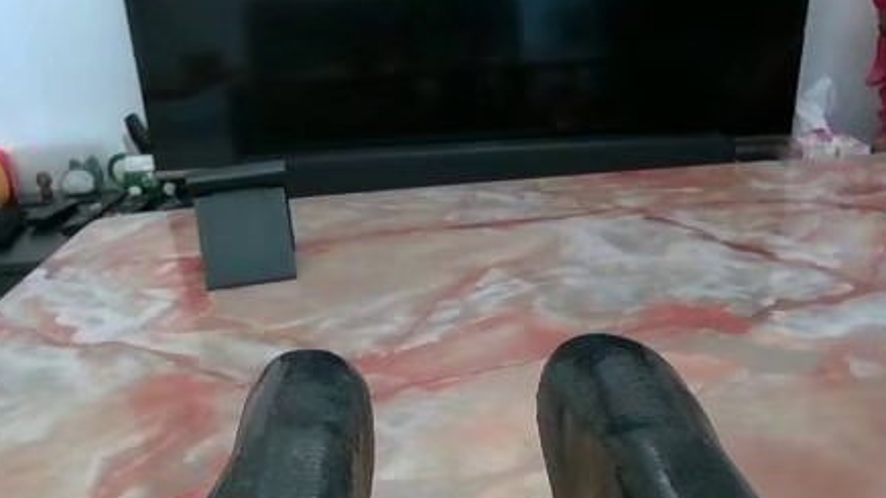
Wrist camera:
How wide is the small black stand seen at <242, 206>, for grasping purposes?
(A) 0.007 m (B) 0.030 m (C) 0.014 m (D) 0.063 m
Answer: D
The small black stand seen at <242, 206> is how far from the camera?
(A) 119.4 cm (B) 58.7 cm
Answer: B
